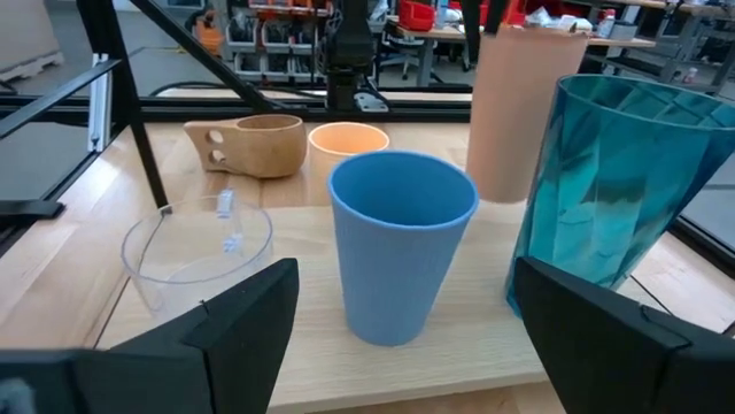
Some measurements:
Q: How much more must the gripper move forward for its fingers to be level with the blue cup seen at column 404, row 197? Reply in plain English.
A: Approximately 13.8 cm.
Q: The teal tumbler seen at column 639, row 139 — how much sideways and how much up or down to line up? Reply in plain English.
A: Slide 11.3 cm to the right and 2.6 cm up.
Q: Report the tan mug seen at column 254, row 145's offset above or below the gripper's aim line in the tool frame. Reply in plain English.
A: For the arm to point straight at the tan mug seen at column 254, row 145, its up/down shift in the gripper frame is 3.2 cm down.
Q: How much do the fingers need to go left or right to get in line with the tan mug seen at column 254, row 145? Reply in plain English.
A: Something like 15.3 cm to the left.
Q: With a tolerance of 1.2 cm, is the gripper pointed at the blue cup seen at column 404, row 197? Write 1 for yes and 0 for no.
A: 0
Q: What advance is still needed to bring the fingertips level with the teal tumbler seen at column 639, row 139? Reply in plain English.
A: 7.4 cm in the pointing direction.
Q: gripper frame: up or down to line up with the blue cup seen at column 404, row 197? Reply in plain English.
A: To aim directly at the blue cup seen at column 404, row 197, the end effector must shift, in its own frame, down.
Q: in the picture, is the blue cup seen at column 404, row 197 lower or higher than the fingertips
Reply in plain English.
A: In the picture, the blue cup seen at column 404, row 197 appears higher than the fingertips.
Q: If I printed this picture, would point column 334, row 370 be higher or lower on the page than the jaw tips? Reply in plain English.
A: Point column 334, row 370 is lower in the picture.
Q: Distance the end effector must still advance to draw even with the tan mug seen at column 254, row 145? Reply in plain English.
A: That'd be 35.7 cm.
